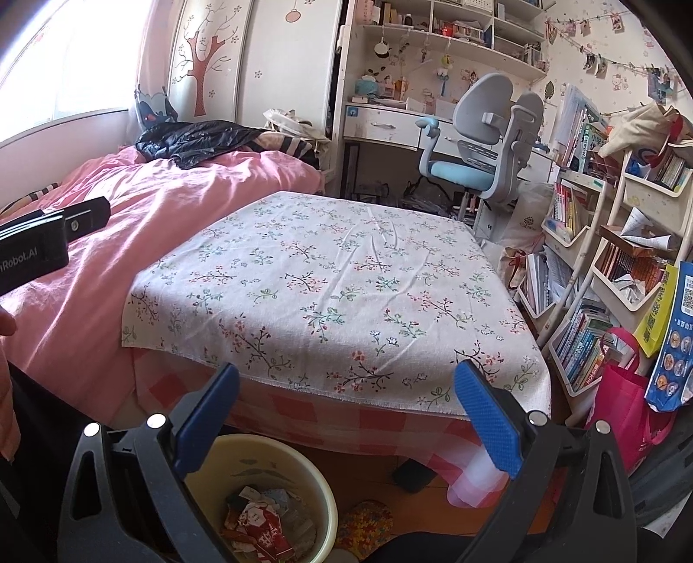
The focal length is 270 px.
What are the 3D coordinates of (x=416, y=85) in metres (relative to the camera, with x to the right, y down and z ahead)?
(0.490, -1.428, 1.391)

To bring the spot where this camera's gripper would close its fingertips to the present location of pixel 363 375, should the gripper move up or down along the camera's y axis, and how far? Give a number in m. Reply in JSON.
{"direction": "down", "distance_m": 0.040}

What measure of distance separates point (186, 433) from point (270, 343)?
18.1cm

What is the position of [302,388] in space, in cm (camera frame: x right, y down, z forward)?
(-4.3, 9.7, 25.3)

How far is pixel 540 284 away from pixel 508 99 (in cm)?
72.2

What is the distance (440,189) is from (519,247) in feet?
2.954

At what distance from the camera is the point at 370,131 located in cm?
123.4

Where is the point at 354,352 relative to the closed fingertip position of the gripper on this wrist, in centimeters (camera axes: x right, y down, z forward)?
(0.6, 1.7, 10.2)

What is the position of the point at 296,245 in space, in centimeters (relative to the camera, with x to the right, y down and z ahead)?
(-7.5, -6.9, 39.4)

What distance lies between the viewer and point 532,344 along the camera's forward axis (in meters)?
0.238

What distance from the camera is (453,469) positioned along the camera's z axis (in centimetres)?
29.8

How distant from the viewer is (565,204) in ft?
2.367

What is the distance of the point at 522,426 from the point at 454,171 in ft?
3.327

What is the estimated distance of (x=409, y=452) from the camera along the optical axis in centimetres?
33.7

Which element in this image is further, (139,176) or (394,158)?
(394,158)

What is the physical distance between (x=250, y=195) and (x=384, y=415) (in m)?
0.543

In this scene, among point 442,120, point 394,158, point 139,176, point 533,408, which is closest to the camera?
point 533,408

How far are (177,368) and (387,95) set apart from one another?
180.3cm

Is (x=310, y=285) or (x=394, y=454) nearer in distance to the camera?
(x=310, y=285)

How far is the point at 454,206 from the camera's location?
165.2cm

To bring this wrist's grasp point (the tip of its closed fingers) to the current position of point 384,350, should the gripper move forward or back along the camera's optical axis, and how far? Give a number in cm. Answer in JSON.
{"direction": "forward", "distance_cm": 10.1}

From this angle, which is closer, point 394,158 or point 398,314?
point 398,314

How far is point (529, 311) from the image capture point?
890 millimetres

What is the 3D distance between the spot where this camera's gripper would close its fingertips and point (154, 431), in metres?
0.094

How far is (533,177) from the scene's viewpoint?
45.53 inches

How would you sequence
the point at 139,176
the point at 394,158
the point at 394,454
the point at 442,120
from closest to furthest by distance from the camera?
the point at 394,454 → the point at 139,176 → the point at 442,120 → the point at 394,158

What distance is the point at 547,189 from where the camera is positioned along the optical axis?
2.734 feet
